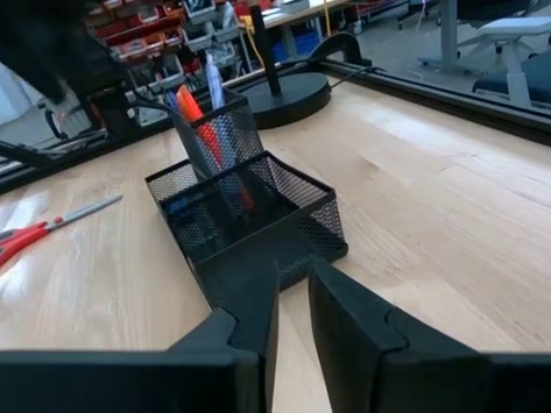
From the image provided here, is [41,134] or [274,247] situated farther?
[41,134]

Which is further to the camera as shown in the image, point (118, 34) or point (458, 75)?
point (458, 75)

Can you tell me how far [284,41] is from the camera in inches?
101.59

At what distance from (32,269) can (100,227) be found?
0.08 meters

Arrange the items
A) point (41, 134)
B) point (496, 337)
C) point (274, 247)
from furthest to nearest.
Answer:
point (41, 134)
point (274, 247)
point (496, 337)

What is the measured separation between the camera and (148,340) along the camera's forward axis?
253 mm

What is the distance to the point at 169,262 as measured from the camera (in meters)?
0.32

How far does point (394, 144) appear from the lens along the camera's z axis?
0.39 meters

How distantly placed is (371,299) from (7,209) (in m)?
0.61

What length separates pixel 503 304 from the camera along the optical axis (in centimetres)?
21.1

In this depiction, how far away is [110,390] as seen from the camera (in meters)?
0.04

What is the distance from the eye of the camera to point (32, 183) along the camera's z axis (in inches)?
23.71

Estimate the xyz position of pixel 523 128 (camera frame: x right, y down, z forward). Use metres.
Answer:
(0.213, -0.067, 0.340)

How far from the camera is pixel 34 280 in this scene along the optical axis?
35.4 cm

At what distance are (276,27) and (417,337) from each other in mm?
2679

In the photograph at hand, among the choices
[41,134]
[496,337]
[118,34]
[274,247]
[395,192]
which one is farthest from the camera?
[41,134]

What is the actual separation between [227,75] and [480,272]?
2130 mm

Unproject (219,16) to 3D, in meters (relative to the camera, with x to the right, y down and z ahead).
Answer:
(-0.302, -1.019, 2.039)

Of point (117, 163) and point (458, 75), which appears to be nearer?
point (117, 163)

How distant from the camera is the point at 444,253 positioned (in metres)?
0.25

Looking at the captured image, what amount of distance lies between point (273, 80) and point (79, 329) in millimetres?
411

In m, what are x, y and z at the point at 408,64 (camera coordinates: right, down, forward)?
(1.087, -1.168, 3.202)

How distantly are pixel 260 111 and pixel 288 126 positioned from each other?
4.3cm
